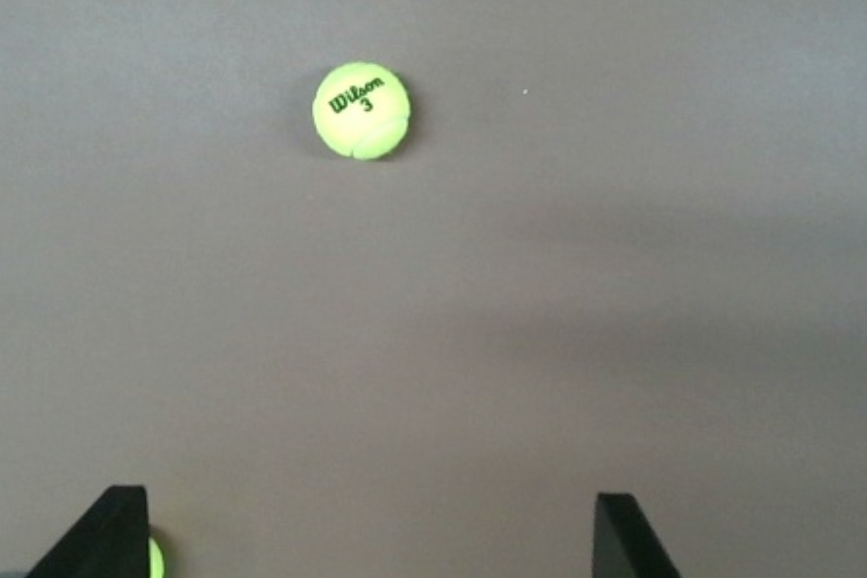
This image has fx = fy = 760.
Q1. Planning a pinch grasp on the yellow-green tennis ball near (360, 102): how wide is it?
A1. 2.6 inches

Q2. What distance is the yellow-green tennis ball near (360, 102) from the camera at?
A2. 20.3 inches

